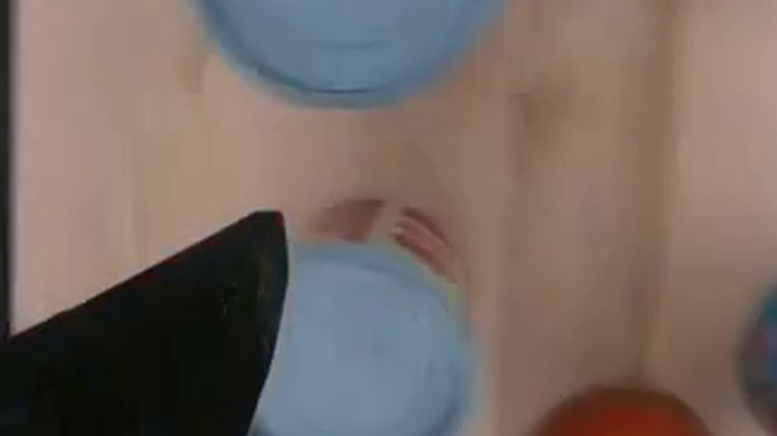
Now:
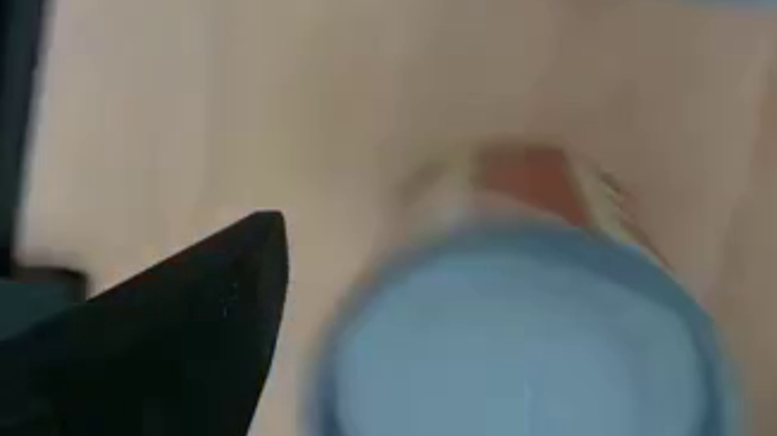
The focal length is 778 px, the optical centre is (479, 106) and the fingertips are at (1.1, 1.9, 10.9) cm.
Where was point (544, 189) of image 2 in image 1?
[350, 224]
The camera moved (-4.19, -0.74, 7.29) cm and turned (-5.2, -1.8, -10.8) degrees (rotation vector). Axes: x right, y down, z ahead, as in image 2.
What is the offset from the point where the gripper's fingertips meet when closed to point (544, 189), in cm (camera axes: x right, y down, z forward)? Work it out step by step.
Same point in image 1: (350, 224)
Lens distortion: small
Corrected for the turn = (350, 224) rotated by (5.2, 1.8, 10.8) degrees = (363, 129)
Parallax in x = 363 - 544 = -181 px
Pixels from centre = 363 - 479 = -116 px
Depth = (focal length · move right - pixels from centre · move ahead) / parallax = (778 · (-4.19) - (-116) · 7.29) / (-181) = (-3259.82 - (-845.64)) / (-181) = -2414.18 / (-181) = 13.3 cm
Right of the camera = (x - centre x) · depth / focal length = (544 - 479) · 13.3 / 778 = 1.1 cm
Down from the camera = (y - centre y) · depth / focal length = (189 - 106) · 13.3 / 778 = 1.4 cm
From the fingertips = (right, down, depth) - fingertips = (1.1, 1.4, 13.3) - (1.1, 1.9, 10.9) = (0.0, -0.5, 2.4) cm
Between the fingers? no
